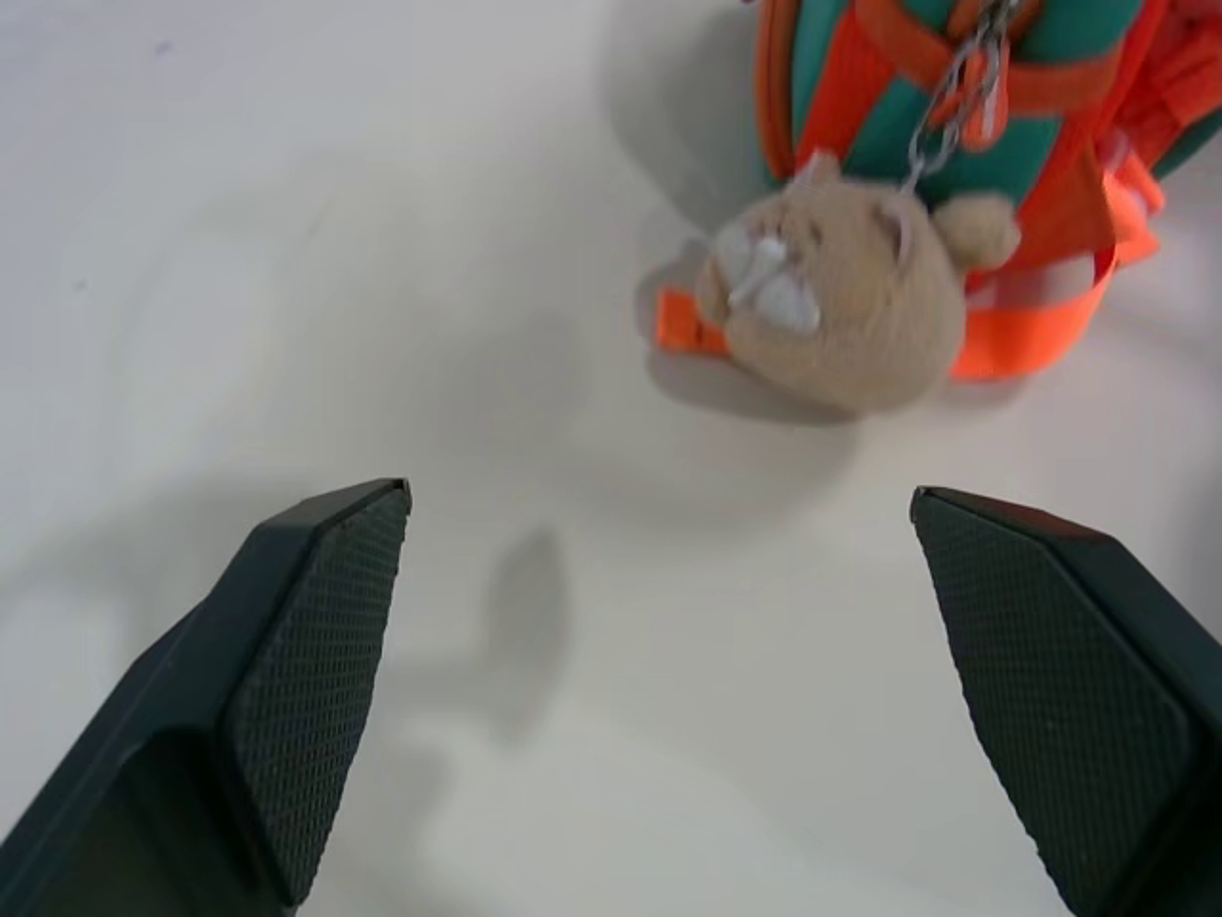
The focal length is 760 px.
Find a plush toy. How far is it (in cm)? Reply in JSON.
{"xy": [829, 287], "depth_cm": 18.0}
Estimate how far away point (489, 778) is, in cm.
20.0
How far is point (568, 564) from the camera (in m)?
0.214
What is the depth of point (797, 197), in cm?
18.7
